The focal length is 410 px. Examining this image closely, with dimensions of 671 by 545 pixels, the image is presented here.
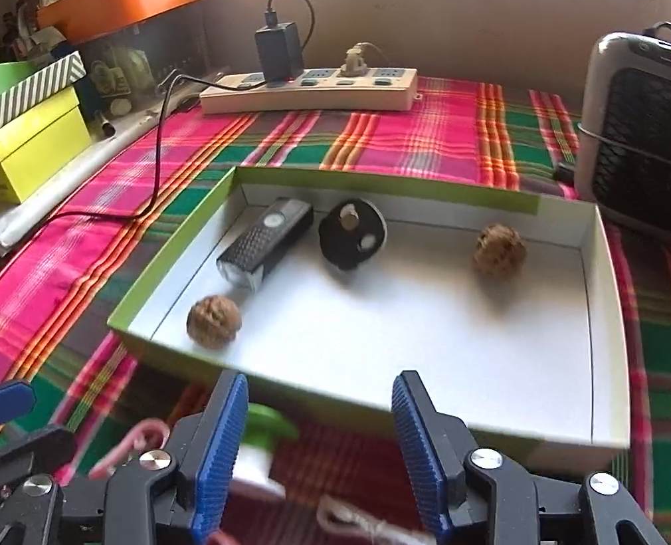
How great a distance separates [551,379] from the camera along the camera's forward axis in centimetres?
17.1

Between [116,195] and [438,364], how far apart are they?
0.318 m

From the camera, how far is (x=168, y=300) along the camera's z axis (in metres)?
0.225

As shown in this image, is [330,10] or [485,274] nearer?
[485,274]

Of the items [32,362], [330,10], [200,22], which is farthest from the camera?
[200,22]

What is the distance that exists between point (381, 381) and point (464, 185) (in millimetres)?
122

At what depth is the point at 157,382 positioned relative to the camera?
0.197 meters

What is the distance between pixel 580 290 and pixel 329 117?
29.4cm

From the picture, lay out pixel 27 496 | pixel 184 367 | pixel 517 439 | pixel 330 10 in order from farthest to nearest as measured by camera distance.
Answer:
pixel 330 10, pixel 184 367, pixel 517 439, pixel 27 496

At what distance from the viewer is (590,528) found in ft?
0.180

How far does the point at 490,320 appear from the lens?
0.200 metres

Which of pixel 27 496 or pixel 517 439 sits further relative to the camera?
pixel 517 439

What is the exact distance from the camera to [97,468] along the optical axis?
0.146m

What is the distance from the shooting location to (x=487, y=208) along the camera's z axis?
231 mm

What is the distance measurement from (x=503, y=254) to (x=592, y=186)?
102mm

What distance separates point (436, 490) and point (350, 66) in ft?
1.424

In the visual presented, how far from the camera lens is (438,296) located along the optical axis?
0.215 metres

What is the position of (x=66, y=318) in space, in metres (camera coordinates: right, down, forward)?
(-0.185, 0.031, 0.238)

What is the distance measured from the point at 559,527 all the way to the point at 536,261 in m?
0.186

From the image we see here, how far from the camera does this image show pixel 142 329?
0.674 ft

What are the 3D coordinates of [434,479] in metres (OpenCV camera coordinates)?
(0.021, 0.042, 0.074)

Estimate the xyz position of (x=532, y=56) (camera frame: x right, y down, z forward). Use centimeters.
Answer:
(26.1, -28.2, 43.9)

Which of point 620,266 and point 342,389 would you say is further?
point 620,266
